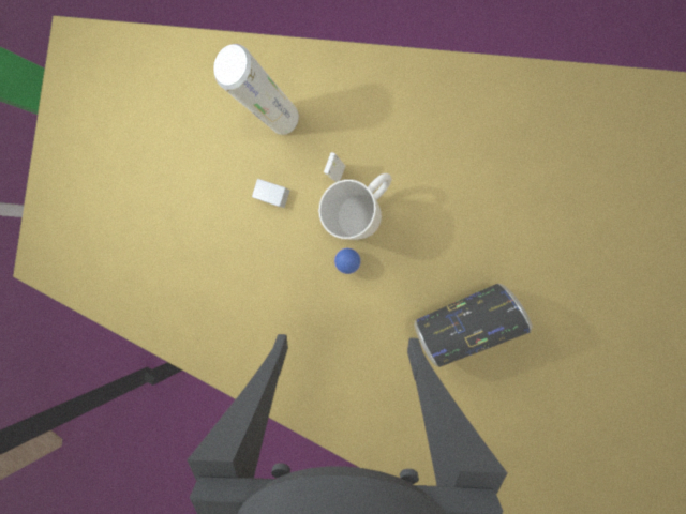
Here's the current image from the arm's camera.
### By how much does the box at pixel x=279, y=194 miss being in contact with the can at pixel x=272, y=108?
83 mm.

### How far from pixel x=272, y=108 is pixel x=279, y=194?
122 mm.

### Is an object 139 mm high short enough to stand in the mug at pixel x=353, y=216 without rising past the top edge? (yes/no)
No.

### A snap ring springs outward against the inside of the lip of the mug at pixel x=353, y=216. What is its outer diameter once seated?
72 mm.

